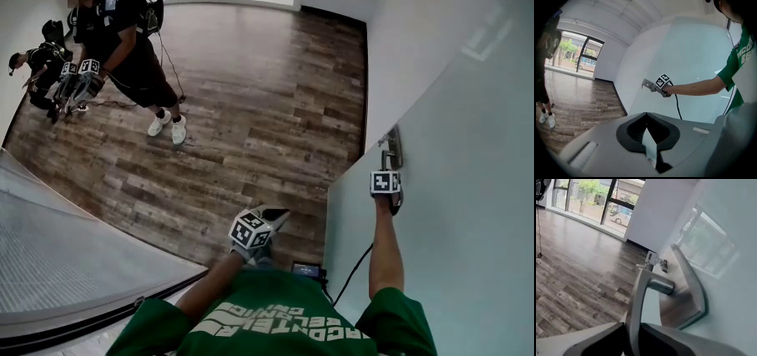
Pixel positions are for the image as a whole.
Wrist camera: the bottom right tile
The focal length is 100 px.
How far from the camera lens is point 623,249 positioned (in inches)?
88.37

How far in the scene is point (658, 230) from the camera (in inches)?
92.47

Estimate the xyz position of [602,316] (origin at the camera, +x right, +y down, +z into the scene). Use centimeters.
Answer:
(-47.8, 54.4, 96.5)

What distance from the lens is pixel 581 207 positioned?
2.577m

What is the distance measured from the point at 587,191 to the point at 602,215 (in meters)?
0.987

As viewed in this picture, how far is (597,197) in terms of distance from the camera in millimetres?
2404

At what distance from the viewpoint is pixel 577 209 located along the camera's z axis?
2.611 m

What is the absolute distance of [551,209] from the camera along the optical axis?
7.576ft

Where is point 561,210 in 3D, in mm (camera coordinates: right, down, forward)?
(-2840, -2026, 2456)

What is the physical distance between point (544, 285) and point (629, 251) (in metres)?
1.762

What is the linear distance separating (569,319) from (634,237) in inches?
89.73

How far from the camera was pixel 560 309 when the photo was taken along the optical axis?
2.532 feet

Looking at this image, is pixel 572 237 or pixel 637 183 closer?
pixel 572 237

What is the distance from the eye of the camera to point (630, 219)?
237.7 centimetres

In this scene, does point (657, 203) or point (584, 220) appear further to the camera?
point (584, 220)

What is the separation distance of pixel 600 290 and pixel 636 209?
2049 millimetres

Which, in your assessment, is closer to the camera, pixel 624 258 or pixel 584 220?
pixel 624 258

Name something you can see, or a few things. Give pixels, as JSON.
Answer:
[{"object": "metal plate", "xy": [686, 296]}]
